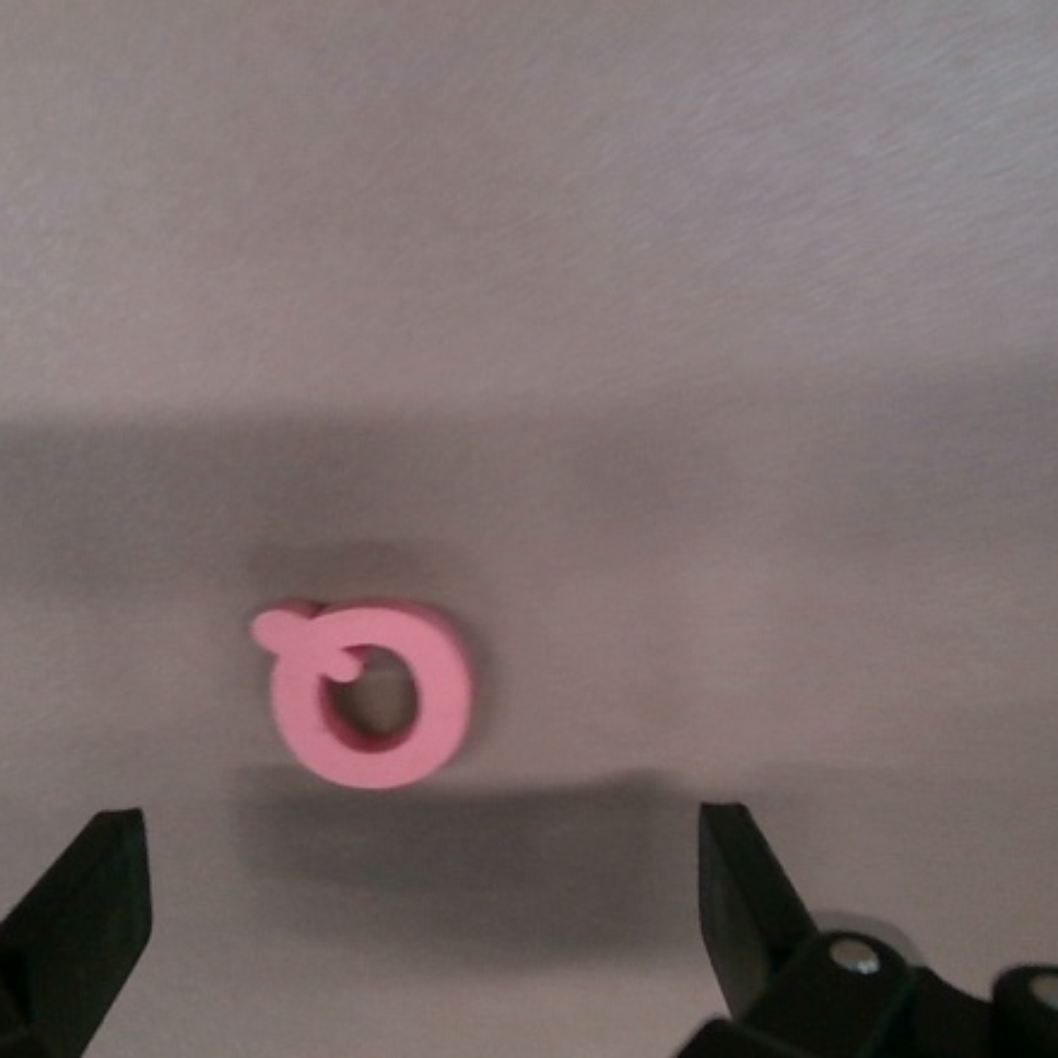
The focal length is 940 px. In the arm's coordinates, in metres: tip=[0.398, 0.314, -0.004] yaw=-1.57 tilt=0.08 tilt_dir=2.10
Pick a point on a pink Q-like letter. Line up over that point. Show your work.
Pink Q-like letter: pixel (316, 642)
Spot straight below the gripper: (424, 817)
Offset right in the image ~ -0.016 m
Offset up in the image ~ 0.035 m
Image right, in the arm's axes = (cos(yaw), sin(yaw)) = (cos(-1.57), sin(-1.57)) = (0.001, -1.000)
Image up, in the arm's axes = (-sin(yaw), cos(yaw)) = (1.000, 0.001)
Move = offset right * image right + offset up * image up = -0.016 * (0.001, -1.000) + 0.035 * (1.000, 0.001) = (0.035, 0.016) m
Target = tip + move = (0.398, 0.314) + (0.035, 0.016) = (0.433, 0.330) m
Distance to move = sqrt(0.035**2 + 0.016**2) = 0.038 m
Already lined up (within 0.02 m)? 0.038 >= 0.02, so no
